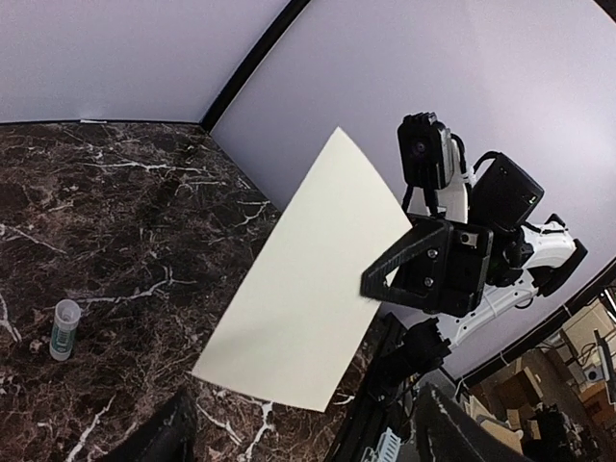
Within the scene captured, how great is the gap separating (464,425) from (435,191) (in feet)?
0.628

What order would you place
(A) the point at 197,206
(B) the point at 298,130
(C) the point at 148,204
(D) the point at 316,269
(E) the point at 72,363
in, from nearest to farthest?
(D) the point at 316,269
(E) the point at 72,363
(C) the point at 148,204
(A) the point at 197,206
(B) the point at 298,130

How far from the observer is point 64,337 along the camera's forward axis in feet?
0.757

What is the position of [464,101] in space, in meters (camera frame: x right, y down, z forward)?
(0.364, -0.289, 0.630)

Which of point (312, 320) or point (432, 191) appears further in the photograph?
point (432, 191)

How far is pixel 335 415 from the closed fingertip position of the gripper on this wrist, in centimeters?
43.0

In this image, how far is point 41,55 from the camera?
365mm

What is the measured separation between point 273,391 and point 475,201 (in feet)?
0.783

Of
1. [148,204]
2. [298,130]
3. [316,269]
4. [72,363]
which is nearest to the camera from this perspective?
[316,269]

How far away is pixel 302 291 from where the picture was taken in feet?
0.529

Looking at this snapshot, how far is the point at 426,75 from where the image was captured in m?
0.652

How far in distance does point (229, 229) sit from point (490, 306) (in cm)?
49.3

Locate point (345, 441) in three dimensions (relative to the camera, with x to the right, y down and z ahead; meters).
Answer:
(0.068, 0.313, 0.424)

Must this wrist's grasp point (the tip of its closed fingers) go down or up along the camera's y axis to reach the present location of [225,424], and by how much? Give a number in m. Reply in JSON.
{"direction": "down", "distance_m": 0.173}

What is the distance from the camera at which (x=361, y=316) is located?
0.195 m

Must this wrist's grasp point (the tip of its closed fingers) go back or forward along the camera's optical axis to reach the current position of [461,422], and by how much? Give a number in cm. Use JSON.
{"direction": "back", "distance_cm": 2.6}

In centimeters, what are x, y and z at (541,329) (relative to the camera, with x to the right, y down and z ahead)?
(58.9, 23.7, 63.2)

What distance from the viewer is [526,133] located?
23.01 inches

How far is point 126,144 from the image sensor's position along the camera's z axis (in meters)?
0.568

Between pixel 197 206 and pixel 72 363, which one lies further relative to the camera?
pixel 197 206

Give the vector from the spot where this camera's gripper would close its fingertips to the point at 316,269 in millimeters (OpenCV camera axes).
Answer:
(6, -35, 72)

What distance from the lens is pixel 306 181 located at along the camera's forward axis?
153mm

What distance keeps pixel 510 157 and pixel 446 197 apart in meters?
0.534

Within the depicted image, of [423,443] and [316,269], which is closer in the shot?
[423,443]

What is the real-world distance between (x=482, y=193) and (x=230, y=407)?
0.365 meters

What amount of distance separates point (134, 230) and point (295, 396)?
0.384 metres

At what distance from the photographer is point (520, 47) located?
541 millimetres
